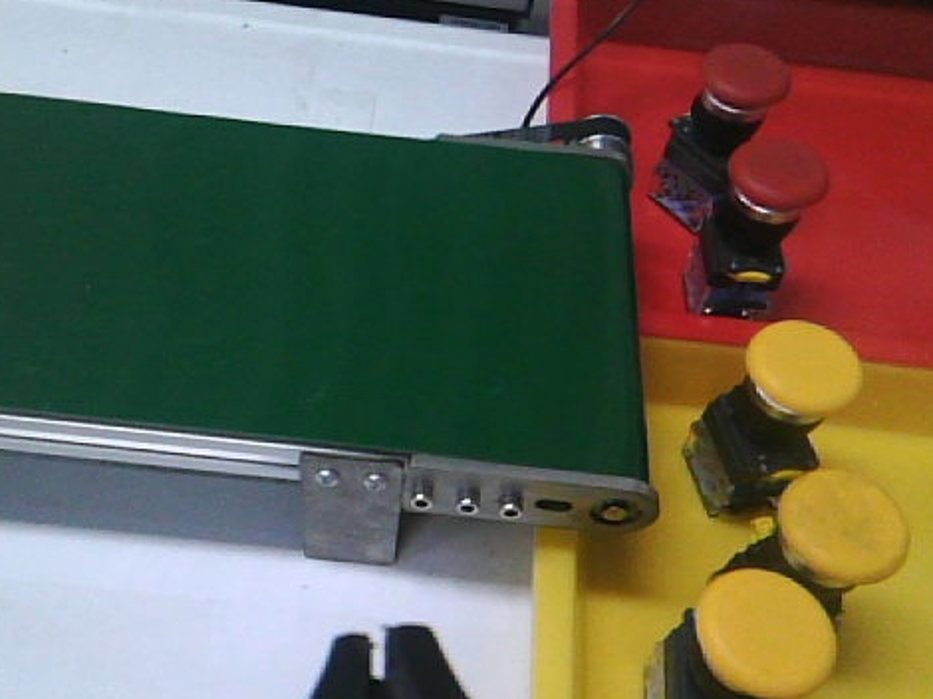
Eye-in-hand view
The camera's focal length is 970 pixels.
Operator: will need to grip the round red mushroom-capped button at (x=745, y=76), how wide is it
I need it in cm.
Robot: Around 3.5 cm, I'd say.
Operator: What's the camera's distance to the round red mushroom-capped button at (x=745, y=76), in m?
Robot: The depth is 0.411 m.
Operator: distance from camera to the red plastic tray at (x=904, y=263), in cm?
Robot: 46.2 cm from the camera.
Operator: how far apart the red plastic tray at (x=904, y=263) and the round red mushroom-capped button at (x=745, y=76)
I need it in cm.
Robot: Just about 12.7 cm.
